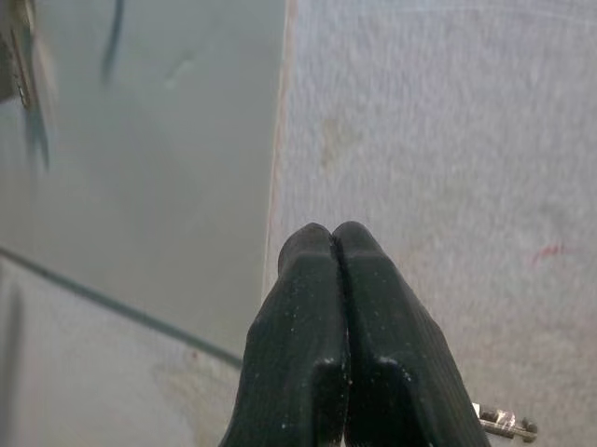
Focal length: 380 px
Which one is closer to the lens, the surface at 254,182 or the surface at 117,318, in this image?
a: the surface at 254,182
b: the surface at 117,318
a
What is the direct line distance between the surface at 111,76 and the surface at 20,412?
a: 19 cm
b: 28 cm
c: 13 cm
d: 42 cm
b
How far is the surface at 108,141 from me, looking through this camera?
a: 9 cm
b: 15 cm
b
Relative to the camera, is the surface at 147,97 nearer than the surface at 20,412?
a: No
b: Yes
b
does the surface at 190,276 exceed 30 cm in distance from the camera
a: No
b: Yes
a
Tell me the distance from the viewpoint to the surface at 111,76.
a: 29 cm
b: 41 cm
c: 14 cm
d: 20 cm
c
